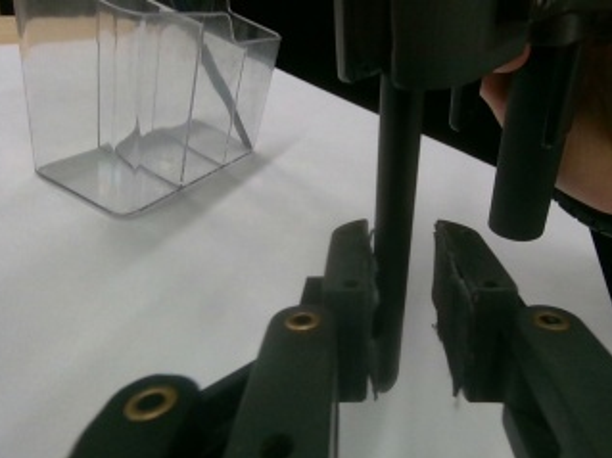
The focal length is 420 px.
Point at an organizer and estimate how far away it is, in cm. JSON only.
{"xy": [148, 75], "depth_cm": 17.7}
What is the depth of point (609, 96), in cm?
16.4
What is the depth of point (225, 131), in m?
0.257
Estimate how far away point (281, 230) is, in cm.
24.7
